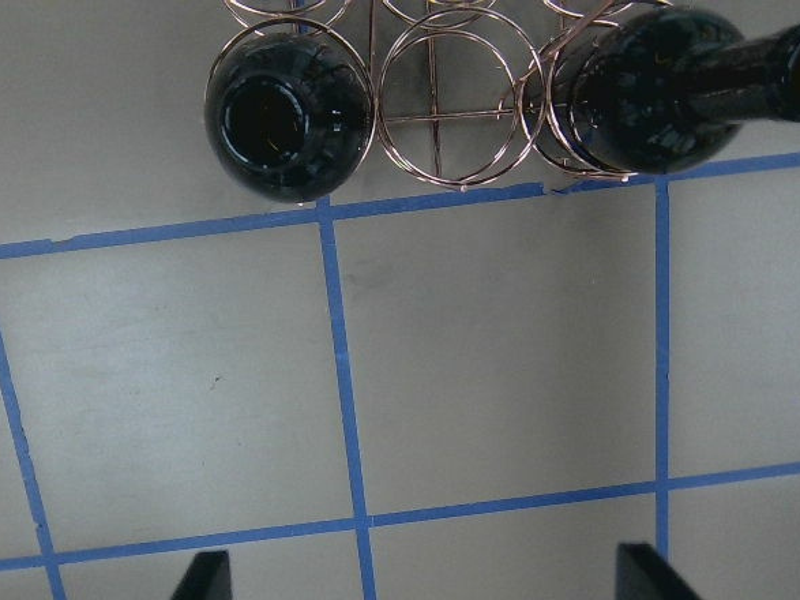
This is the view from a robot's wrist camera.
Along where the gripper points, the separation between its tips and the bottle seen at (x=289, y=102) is three centimetres.
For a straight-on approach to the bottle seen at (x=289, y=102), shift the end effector four centimetres left and twelve centimetres up.
